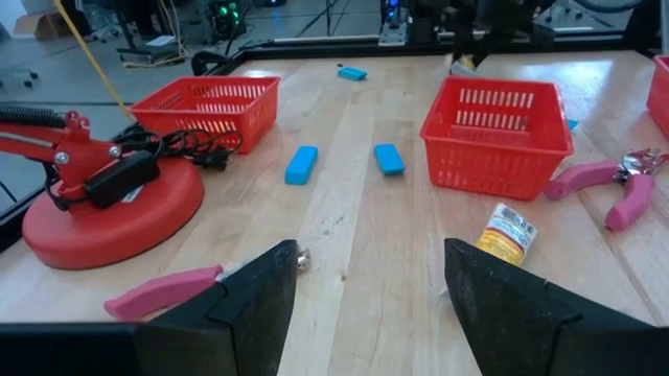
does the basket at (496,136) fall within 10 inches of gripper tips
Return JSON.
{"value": false}
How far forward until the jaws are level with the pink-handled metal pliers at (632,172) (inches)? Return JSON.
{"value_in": 7.1}
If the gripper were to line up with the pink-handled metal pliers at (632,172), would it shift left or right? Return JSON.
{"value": "right"}
